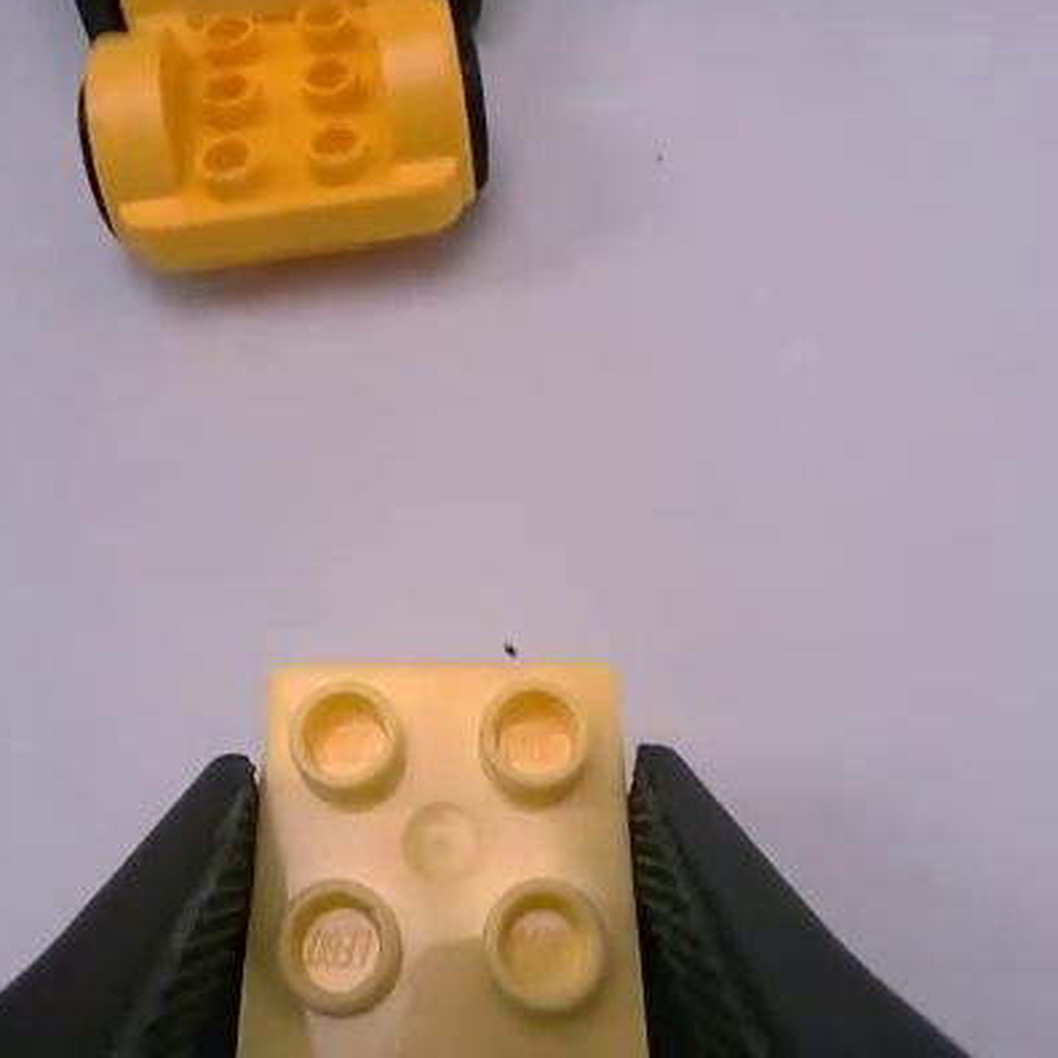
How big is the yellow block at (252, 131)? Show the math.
True size: about 5.5 cm
Edges: (94, 153), (464, 104)
Apparent size = sqrt((464 - 94)^2 + (153 - 104)^2) = 373 px
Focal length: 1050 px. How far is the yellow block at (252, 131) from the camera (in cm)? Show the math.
Depth = focal length * true size / apparent size = 1050 * 5.5 / 373 = 15.5 cm
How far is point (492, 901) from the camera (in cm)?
8.5
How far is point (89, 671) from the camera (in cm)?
13.6
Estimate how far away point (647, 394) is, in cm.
15.3
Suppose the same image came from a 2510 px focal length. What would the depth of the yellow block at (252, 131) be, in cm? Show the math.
Depth = focal length * true size / apparent size = 2510 * 5.5 / 373 = 37.0 cm
